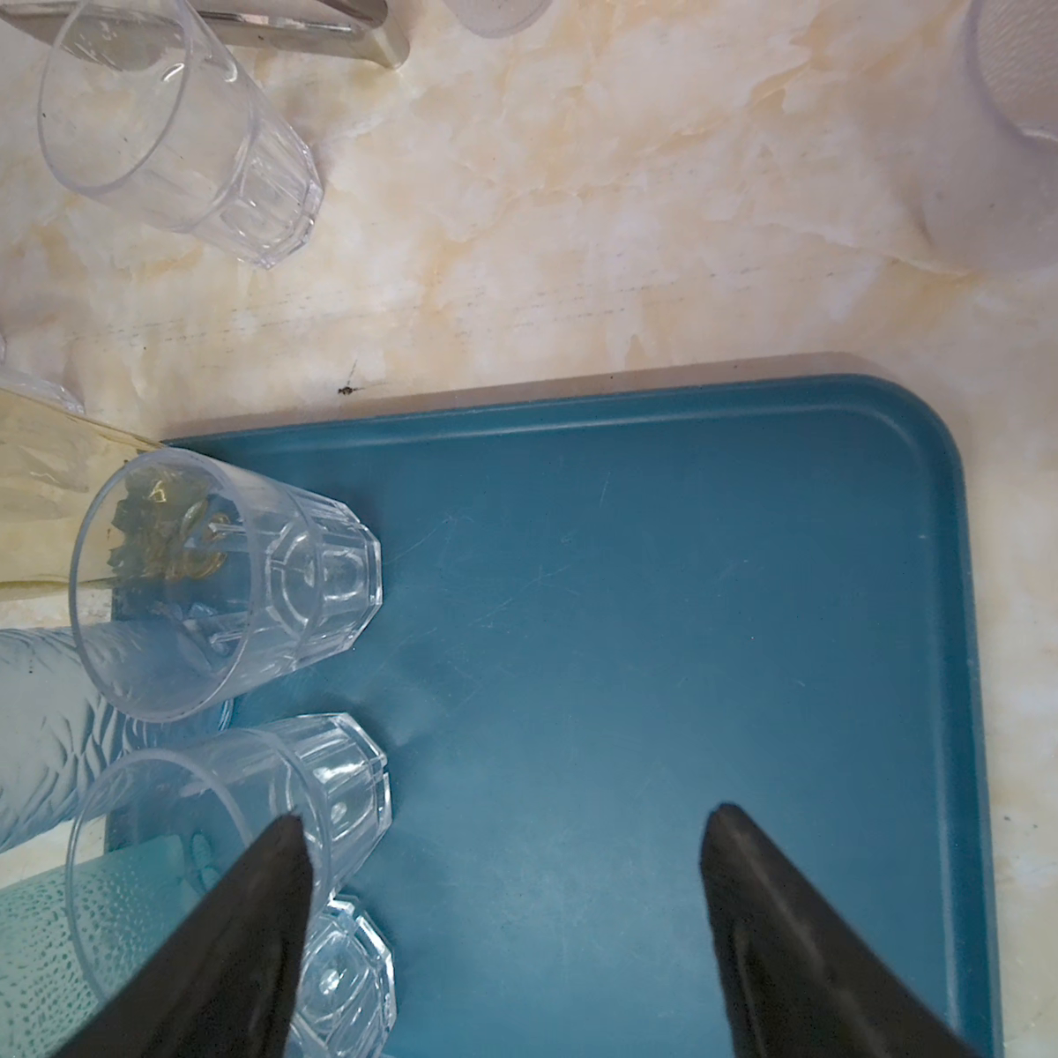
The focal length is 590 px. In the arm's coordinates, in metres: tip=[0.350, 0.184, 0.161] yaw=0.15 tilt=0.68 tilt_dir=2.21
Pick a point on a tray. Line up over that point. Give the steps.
Tray: at (673, 626)
Going straight down, the gripper lands at: (645, 700)
Offset right in the image ≈ 0.011 m
Offset up in the image ≈ 0.027 m
Image right, in the arm's axes = (cos(yaw), sin(yaw)) = (cos(0.15), sin(0.15)) = (0.989, 0.149)
Image up, in the arm's axes = (-sin(yaw), cos(yaw)) = (-0.149, 0.989)
Move = offset right × image right + offset up × image up = 0.011 × (0.989, 0.149) + 0.027 × (-0.149, 0.989) = (0.007, 0.028) m
New position = tip + move = (0.350, 0.184) + (0.007, 0.028) = (0.357, 0.212) m
Distance to move = √(0.007² + 0.028²) = 0.029 m
Lined up already (within 0.02 m)? 0.029 ≥ 0.02, so no
